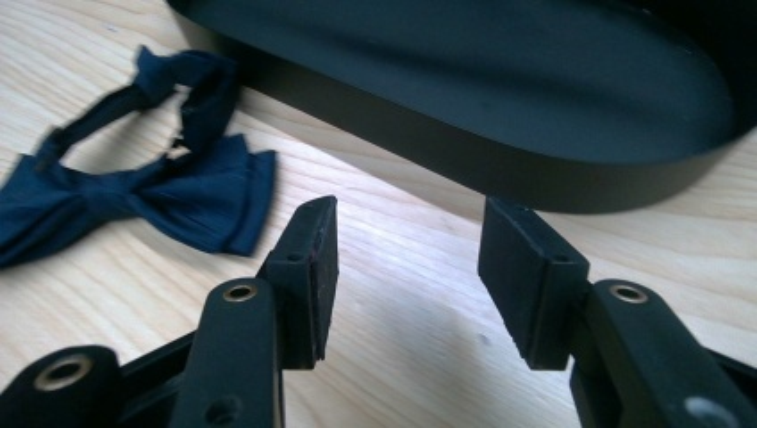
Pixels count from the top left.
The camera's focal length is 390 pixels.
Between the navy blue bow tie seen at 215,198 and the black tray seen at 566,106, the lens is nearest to the navy blue bow tie.
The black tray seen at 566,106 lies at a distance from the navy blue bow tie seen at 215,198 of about 153 millimetres.
